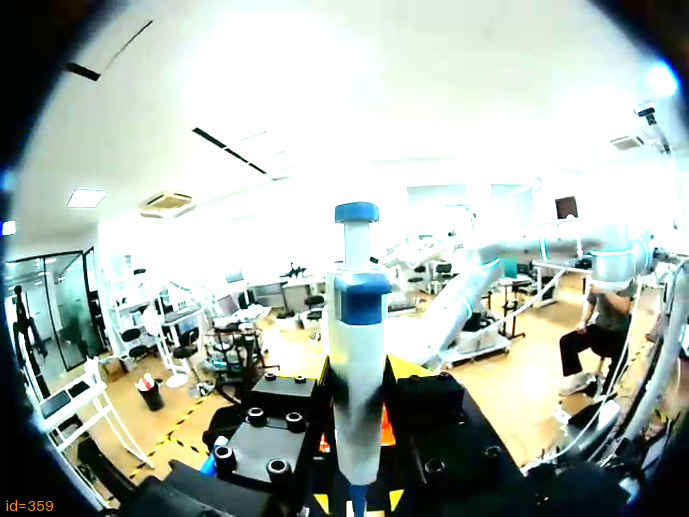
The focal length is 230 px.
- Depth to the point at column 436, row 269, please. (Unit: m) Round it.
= 3.8
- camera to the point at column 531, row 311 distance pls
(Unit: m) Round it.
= 2.7
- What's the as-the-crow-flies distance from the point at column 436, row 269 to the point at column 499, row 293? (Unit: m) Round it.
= 1.5
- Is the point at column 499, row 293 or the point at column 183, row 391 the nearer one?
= point at column 183, row 391
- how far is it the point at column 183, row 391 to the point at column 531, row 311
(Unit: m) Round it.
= 4.8
